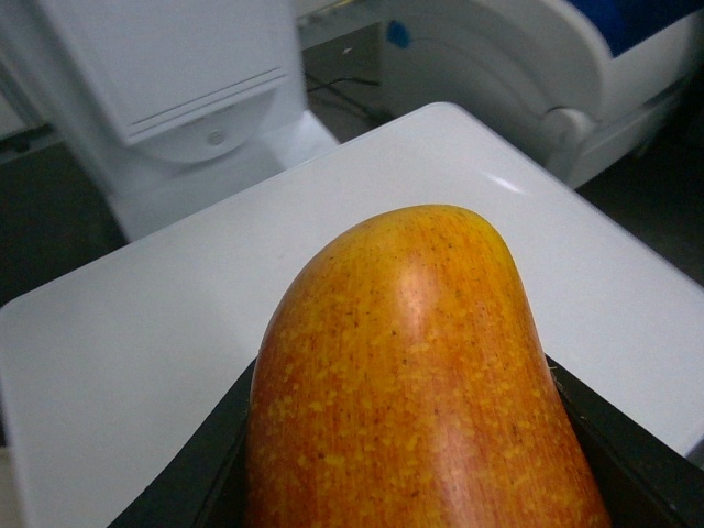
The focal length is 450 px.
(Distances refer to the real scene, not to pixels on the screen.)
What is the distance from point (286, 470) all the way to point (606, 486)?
5.0 centimetres

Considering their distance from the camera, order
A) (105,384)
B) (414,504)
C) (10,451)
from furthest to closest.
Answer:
1. (105,384)
2. (10,451)
3. (414,504)

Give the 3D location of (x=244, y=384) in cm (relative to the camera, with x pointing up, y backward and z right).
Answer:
(-2.1, -8.2, -2.2)

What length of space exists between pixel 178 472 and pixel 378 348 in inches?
1.38

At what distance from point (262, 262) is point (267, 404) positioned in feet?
0.661

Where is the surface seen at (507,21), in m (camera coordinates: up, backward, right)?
(0.165, -0.285, 0.094)

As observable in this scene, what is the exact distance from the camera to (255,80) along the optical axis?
0.978 feet

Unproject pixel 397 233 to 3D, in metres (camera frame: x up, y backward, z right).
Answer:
(0.007, -0.075, 0.006)

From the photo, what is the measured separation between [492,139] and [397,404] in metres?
0.273

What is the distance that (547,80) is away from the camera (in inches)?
11.26

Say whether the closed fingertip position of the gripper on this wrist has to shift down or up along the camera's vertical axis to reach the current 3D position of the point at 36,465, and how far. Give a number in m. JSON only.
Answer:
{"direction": "down", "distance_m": 0.069}

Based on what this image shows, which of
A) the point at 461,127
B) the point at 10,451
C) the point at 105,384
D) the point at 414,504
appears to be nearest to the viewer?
the point at 414,504

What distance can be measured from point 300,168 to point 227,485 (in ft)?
0.829

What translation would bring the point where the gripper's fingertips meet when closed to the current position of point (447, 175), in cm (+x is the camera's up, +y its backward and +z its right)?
(8.9, -19.7, 4.8)

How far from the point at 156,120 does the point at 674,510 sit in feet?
0.966

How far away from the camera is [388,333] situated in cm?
6.4

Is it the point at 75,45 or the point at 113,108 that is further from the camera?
the point at 113,108

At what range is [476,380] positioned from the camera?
0.064 meters

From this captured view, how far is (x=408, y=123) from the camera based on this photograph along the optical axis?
315mm

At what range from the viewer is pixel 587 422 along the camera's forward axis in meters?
0.073

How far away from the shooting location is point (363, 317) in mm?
66

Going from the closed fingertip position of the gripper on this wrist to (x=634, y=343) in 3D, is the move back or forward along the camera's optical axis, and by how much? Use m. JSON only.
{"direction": "forward", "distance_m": 0.128}

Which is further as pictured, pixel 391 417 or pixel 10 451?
pixel 10 451

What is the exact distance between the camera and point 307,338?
0.225ft

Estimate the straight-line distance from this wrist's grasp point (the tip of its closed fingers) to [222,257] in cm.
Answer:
19.1

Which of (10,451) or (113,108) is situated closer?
(10,451)

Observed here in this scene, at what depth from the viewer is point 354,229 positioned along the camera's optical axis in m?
0.082
